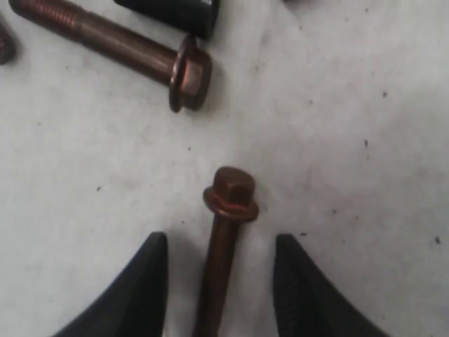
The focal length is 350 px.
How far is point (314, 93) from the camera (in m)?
0.109
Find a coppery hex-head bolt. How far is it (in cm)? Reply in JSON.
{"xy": [229, 199], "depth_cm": 10.3}
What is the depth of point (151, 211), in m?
0.121
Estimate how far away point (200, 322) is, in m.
0.119
